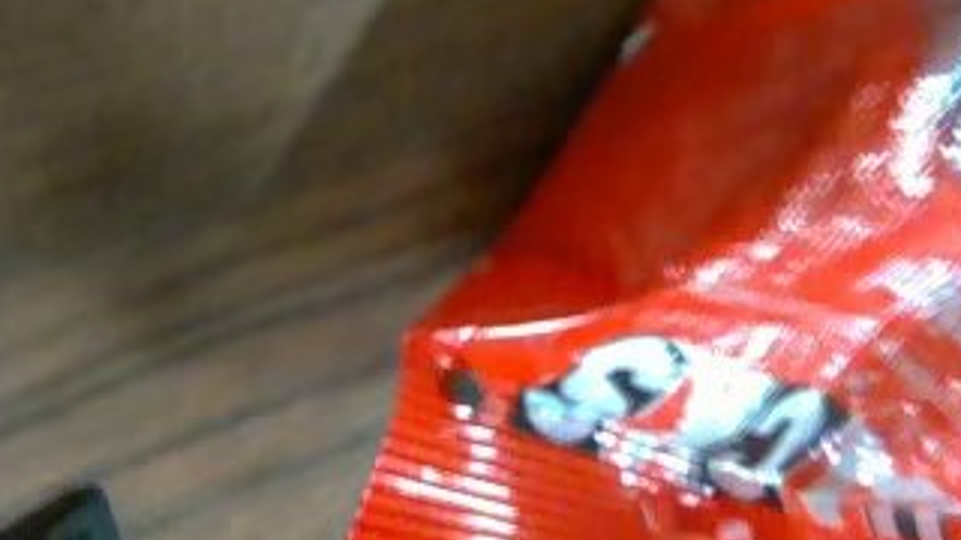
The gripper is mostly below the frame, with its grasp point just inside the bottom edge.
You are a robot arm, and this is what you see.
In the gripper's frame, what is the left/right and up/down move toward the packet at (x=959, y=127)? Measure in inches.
1.8 right and 1.1 up

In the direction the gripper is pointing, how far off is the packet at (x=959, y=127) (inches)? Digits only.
1.4

